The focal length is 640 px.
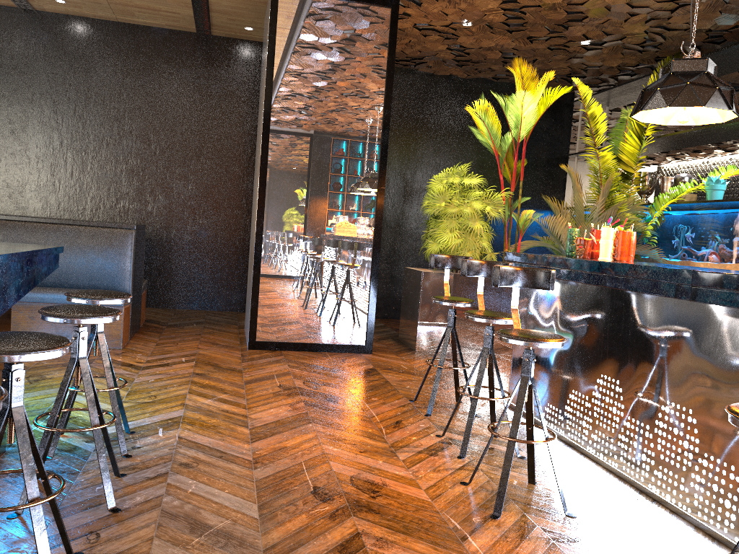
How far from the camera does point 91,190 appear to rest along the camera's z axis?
8.43 m

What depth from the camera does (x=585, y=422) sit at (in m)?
3.84

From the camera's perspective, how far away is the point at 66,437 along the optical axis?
344 centimetres

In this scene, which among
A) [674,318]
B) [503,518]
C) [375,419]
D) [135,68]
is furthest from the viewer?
[135,68]

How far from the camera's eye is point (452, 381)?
557 cm

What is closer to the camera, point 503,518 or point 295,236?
point 503,518

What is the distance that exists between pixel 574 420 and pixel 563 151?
22.1ft

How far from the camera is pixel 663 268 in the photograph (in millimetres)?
3067

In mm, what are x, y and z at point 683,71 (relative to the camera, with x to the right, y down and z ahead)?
(1849, -1212, 3766)

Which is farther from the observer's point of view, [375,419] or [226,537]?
[375,419]

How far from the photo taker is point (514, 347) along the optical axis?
15.8 ft

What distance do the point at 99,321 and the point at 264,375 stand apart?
2.72 m

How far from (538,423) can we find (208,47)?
265 inches

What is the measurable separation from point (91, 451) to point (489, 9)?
566 centimetres

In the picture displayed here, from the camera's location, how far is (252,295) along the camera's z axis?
20.5ft

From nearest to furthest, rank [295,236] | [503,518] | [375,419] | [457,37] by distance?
[503,518] → [375,419] → [295,236] → [457,37]

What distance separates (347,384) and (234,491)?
230 cm

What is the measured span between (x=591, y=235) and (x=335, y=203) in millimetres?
2866

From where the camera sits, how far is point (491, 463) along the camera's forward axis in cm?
355

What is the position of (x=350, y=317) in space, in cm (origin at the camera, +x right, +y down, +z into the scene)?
(-19, 41, 650)

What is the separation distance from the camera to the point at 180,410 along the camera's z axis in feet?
13.4

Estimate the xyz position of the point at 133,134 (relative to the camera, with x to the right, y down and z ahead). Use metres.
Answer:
(-3.13, -1.89, 8.48)
